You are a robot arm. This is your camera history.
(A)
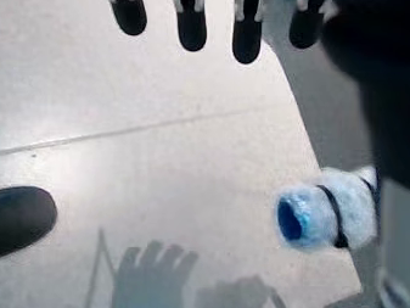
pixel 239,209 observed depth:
22 inches.
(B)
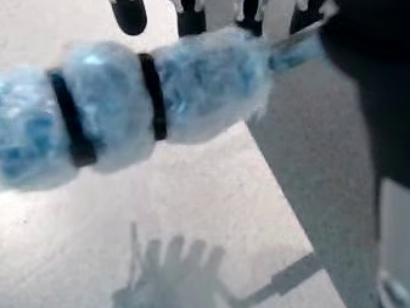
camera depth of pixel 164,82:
4 inches.
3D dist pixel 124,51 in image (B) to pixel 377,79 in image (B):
3 inches.
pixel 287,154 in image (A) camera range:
24 inches.
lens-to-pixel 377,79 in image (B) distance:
3 inches.
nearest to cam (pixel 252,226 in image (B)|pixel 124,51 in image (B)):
Pixel 124,51 in image (B).
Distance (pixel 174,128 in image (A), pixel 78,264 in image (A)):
9 inches.
